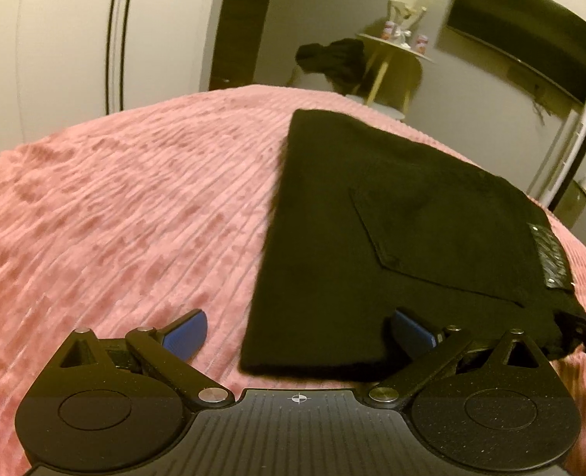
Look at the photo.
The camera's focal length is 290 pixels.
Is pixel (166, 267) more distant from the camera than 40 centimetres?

no

